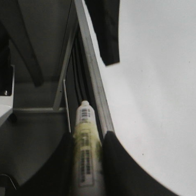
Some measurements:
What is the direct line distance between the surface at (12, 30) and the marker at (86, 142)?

0.086 meters.

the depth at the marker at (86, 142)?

0.097 meters.

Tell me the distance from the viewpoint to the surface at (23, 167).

1.038 meters.

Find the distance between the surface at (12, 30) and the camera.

0.126 meters.

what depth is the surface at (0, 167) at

1.050 meters.

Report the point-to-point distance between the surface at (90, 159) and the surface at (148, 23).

0.360 meters.

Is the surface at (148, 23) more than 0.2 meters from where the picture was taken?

Yes.

